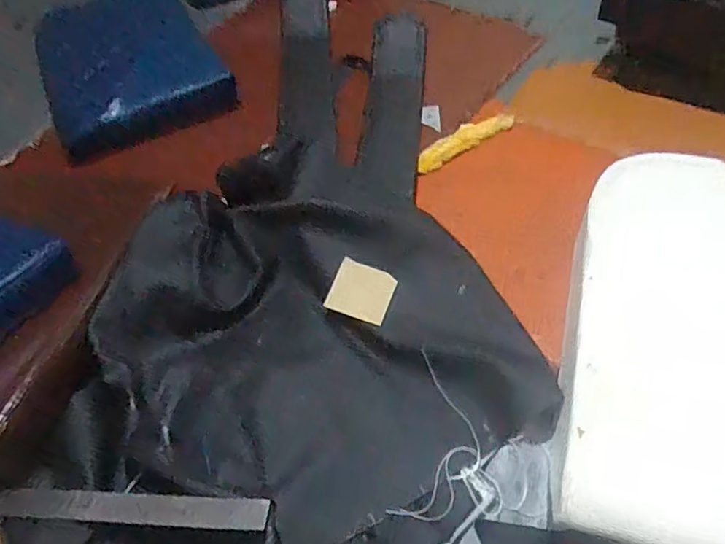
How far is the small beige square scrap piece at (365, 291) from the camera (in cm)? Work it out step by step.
Edges: (332, 281), (390, 303)
Real size ≈ 8.5 cm
Apparent size = √((390 − 332)² + (303 − 281)²) = 62 px
Focal length ≈ 570 px
Depth = focal length × real size / apparent size = 570 × 8.5 / 62 = 78.1 cm
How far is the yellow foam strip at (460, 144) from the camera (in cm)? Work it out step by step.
Edges: (417, 169), (513, 115)
Real size ≈ 20.5 cm
Apparent size = √((513 − 417)² + (169 − 115)²) = 110 px
Depth = focal length × real size / apparent size = 570 × 20.5 / 110 = 106.2 cm
